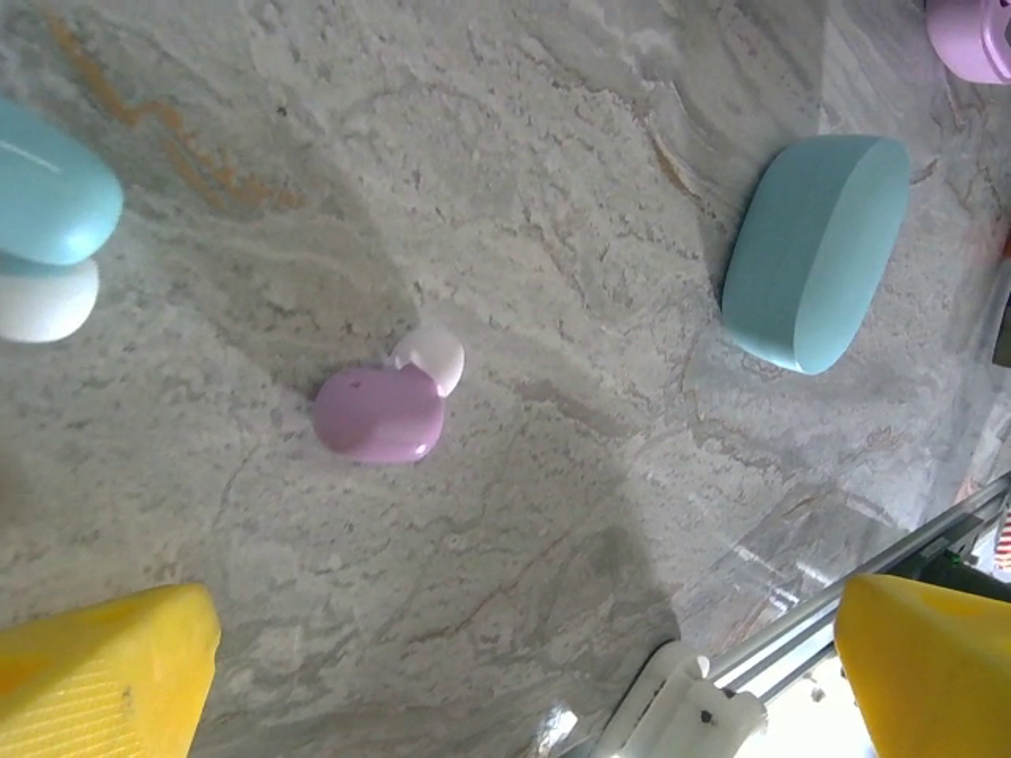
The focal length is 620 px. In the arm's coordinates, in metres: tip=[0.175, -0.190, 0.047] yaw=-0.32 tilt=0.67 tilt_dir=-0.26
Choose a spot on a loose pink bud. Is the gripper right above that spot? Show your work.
Loose pink bud: at (379, 414)
Spot straight below the gripper: (400, 499)
Offset right in the image ≈ -0.007 m
Offset up in the image ≈ 0.024 m
Image right, in the arm's axes = (cos(yaw), sin(yaw)) = (cos(-0.32), sin(-0.32)) = (0.949, -0.315)
Image up, in the arm's axes = (-sin(yaw), cos(yaw)) = (0.315, 0.949)
Move = offset right × image right + offset up × image up = -0.007 × (0.949, -0.315) + 0.024 × (0.315, 0.949) = (0.001, 0.025) m
New position = tip + move = (0.175, -0.190) + (0.001, 0.025) = (0.176, -0.165) m
Length of the move = √(0.001² + 0.025²) = 0.025 m
Lined up (within 0.02 m)? 0.025 ≥ 0.02, so no
